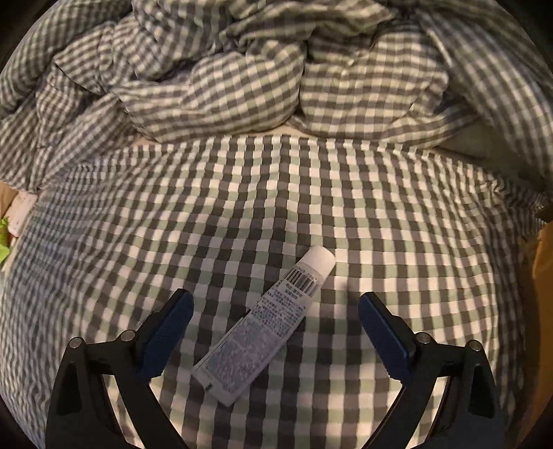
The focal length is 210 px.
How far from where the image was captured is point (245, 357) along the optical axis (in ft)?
0.351

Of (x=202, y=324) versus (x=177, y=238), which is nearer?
(x=202, y=324)

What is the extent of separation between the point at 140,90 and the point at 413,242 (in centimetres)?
34.8

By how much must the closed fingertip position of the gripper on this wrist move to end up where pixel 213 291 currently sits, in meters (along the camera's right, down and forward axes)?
(-0.043, 0.003, 0.006)

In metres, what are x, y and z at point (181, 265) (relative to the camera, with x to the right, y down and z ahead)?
(-0.071, 0.025, 0.146)

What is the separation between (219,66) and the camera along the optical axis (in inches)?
7.12

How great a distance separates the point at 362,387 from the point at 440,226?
150 mm

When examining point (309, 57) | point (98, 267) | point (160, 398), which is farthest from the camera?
point (309, 57)

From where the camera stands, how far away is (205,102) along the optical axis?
198 mm

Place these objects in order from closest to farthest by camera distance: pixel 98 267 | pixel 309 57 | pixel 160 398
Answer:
pixel 160 398
pixel 98 267
pixel 309 57

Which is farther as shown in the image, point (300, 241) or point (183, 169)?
point (183, 169)

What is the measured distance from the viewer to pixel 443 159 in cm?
18.5

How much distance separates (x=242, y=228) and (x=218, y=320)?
0.236 ft

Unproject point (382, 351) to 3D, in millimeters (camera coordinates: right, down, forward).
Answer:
(47, 53, 76)

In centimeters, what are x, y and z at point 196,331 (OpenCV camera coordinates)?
(-5.1, 6.3, 11.9)

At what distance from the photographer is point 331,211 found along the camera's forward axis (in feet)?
0.550

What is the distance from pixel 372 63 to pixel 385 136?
0.279 feet

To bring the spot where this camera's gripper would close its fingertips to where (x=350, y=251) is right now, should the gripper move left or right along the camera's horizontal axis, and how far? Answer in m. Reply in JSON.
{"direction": "right", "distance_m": 0.052}

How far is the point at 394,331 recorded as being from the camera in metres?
0.072

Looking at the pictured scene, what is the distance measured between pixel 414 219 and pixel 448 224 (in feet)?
0.144

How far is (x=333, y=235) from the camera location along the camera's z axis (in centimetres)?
15.6

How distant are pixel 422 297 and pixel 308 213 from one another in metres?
0.110

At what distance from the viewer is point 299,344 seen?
0.378 ft

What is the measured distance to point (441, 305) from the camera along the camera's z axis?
116 mm

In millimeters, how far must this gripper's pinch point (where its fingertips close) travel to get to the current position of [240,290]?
25

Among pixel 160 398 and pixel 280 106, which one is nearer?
pixel 160 398

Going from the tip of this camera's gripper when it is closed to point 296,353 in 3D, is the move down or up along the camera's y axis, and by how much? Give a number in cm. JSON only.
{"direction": "down", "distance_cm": 3.6}
